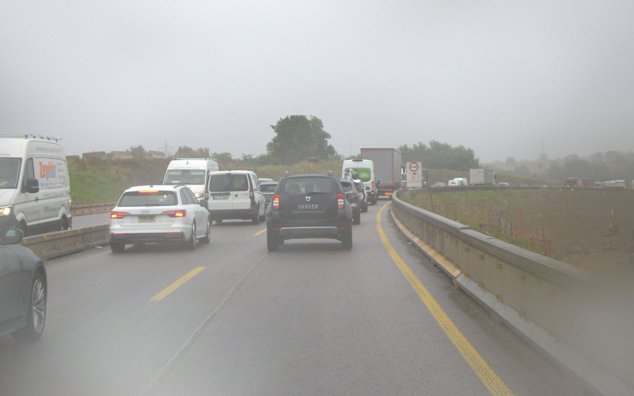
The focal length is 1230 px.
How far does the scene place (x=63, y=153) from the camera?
92.4ft

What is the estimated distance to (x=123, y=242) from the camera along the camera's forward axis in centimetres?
2507

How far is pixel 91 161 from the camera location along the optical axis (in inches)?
987

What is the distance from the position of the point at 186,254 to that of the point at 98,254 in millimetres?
1796

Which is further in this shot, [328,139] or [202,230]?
[328,139]

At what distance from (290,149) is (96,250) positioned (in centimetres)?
512

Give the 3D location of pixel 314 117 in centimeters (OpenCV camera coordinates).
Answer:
(-6, -163, 2502)

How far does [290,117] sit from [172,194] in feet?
9.47

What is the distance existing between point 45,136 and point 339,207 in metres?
7.39

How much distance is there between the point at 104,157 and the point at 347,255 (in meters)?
5.35

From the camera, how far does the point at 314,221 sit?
25.0 metres

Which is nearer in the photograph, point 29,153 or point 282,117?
point 282,117

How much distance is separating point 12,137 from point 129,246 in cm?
466

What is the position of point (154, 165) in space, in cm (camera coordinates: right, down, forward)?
(-332, -66, 2517)

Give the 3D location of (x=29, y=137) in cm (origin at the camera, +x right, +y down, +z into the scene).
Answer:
(-651, -136, 2782)

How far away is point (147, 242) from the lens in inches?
994

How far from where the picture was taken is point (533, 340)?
10075 mm

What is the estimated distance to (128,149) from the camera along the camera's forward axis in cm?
2499

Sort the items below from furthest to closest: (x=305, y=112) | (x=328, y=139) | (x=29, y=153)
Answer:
1. (x=328, y=139)
2. (x=29, y=153)
3. (x=305, y=112)

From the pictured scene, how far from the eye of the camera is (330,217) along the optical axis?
25.0 m

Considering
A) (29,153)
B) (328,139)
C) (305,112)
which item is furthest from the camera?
(328,139)

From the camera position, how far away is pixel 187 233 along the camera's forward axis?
82.9ft
